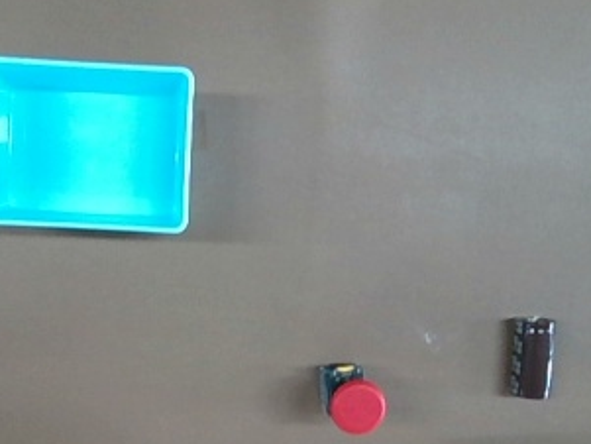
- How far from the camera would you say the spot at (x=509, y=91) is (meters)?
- Around 0.617 meters
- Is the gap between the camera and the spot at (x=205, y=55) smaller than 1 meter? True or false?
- True
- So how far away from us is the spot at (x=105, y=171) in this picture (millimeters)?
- Around 570 millimeters
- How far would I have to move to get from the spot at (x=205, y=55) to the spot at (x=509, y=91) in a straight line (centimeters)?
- Around 23.4 centimeters
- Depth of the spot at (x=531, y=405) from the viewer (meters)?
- Around 0.625 meters
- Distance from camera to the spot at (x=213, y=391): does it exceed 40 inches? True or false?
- False
